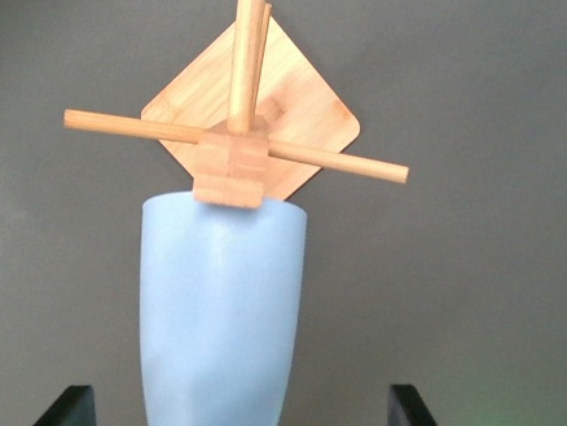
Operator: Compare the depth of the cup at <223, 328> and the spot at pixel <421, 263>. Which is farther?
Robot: the spot at pixel <421, 263>
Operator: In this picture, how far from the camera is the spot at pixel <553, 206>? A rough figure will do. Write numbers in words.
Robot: fifty-four centimetres
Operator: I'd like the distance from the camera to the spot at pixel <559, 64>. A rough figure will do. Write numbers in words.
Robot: fifty-one centimetres
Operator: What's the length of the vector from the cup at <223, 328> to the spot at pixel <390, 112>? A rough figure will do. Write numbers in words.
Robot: thirty-seven centimetres
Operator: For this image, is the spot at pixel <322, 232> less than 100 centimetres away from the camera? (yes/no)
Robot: yes
